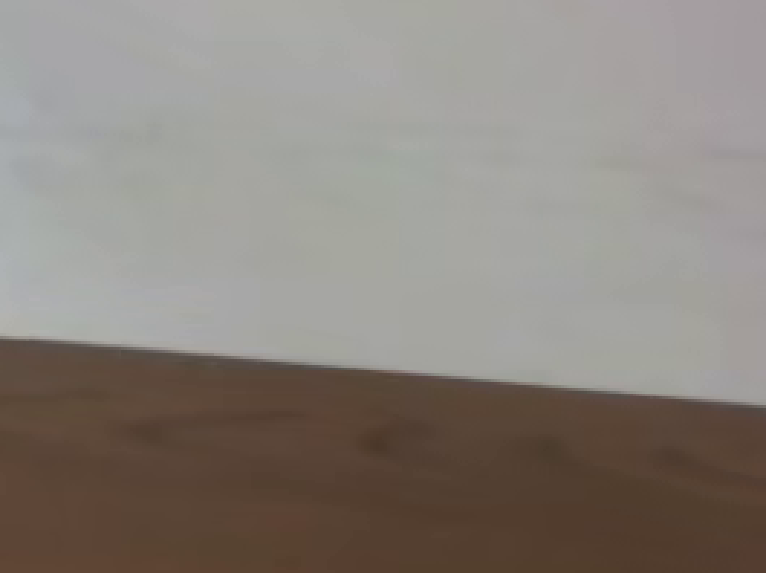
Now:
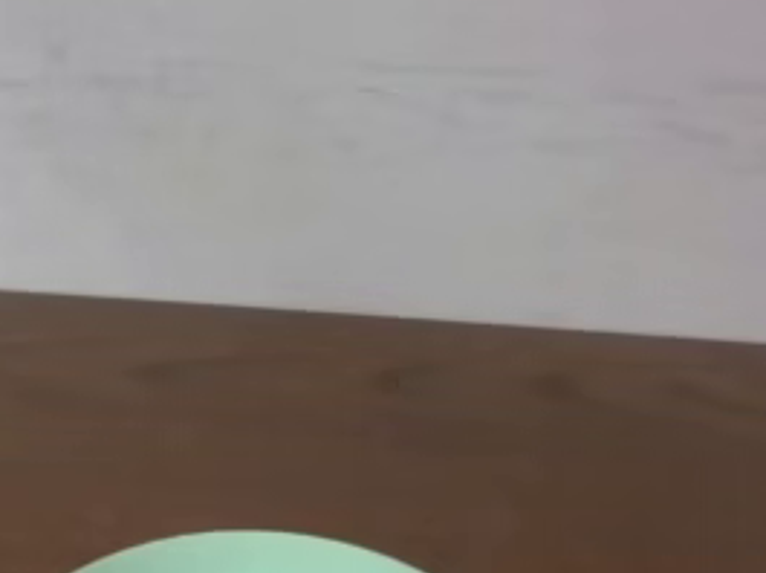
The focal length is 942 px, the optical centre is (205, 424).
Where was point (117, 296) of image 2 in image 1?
[105, 344]
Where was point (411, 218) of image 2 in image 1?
[402, 276]
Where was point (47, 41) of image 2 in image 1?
[40, 93]
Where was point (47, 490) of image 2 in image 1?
[32, 559]
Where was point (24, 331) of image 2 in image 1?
[12, 381]
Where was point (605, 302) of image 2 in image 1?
[593, 362]
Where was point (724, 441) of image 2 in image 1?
[709, 513]
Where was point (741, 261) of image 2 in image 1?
[729, 326]
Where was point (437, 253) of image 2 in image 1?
[427, 310]
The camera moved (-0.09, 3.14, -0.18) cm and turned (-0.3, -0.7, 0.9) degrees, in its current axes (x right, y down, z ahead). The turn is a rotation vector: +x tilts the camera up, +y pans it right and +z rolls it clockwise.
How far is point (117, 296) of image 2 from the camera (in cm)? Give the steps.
Same point in image 1: (105, 344)
Lens distortion: small
With the camera's turn undone = (105, 344) rotated by (0.3, 0.7, -0.9) degrees = (115, 341)
Shift in y = 341 - 296 = 45 px
Pixels from centre = 341 - 424 = -83 px
Depth = (focal length * move down - pixels from centre * move ahead) / shift = (942 * 3.14 - (-83) * (-0.18)) / 45 = (2957.88 - 14.94) / 45 = 2942.94 / 45 = 65.4 cm
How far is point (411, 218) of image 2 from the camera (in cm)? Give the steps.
Same point in image 1: (402, 276)
Lens distortion: small
With the camera's turn undone = (402, 276) rotated by (0.3, 0.7, -0.9) degrees = (412, 267)
Shift in y = 267 - 218 = 49 px
Pixels from centre = 267 - 424 = -157 px
Depth = (focal length * move down - pixels from centre * move ahead) / shift = (942 * 3.14 - (-157) * (-0.18)) / 49 = (2957.88 - 28.26) / 49 = 2929.62 / 49 = 59.8 cm
